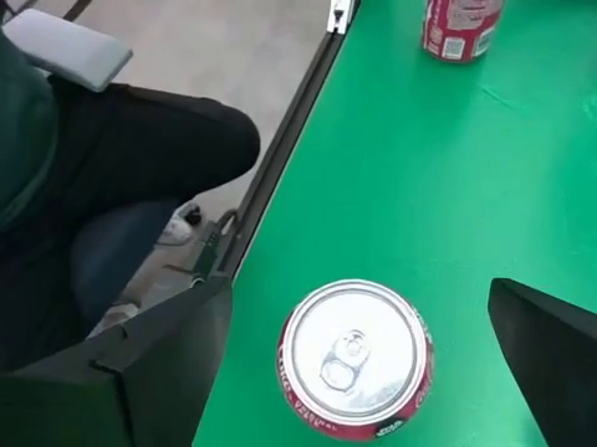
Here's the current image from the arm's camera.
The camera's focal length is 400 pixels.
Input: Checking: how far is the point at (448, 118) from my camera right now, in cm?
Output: 34.0 centimeters.
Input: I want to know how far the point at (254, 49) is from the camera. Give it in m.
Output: 1.380 meters.
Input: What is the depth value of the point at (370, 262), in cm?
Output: 29.4 centimeters.
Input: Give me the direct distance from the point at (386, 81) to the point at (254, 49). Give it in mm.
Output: 1135 millimeters.
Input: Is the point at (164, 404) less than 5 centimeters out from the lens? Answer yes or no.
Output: No.
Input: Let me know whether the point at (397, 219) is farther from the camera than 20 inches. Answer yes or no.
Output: No.
